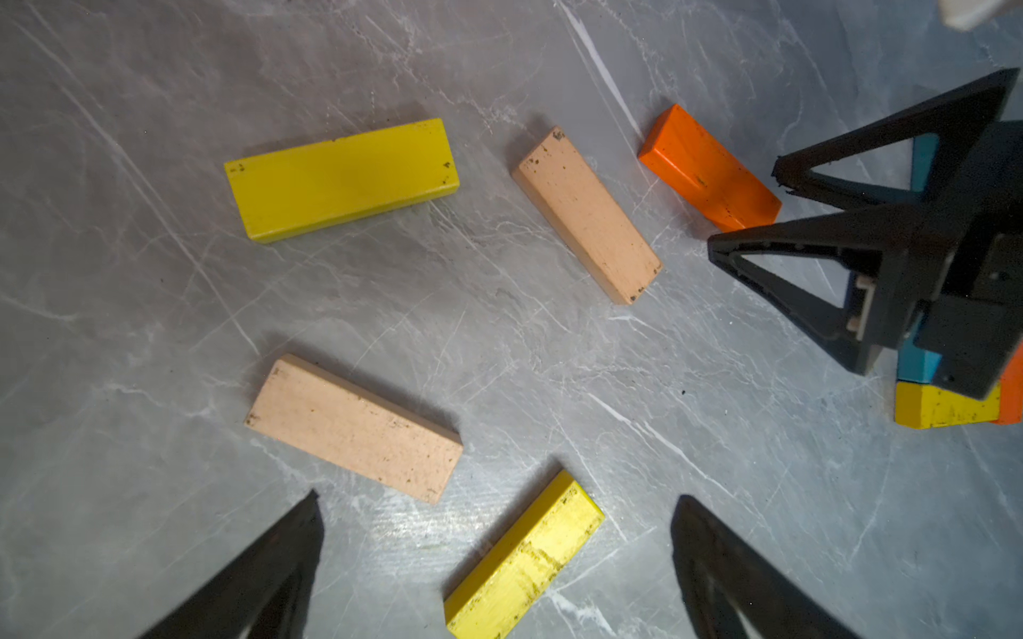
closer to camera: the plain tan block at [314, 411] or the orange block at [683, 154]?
The plain tan block is closer to the camera.
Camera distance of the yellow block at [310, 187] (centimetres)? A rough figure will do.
About 15 centimetres from the camera.
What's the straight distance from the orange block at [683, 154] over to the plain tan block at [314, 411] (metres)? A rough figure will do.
Approximately 0.22 metres.
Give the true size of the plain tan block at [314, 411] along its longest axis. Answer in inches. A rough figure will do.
It measures roughly 3 inches.
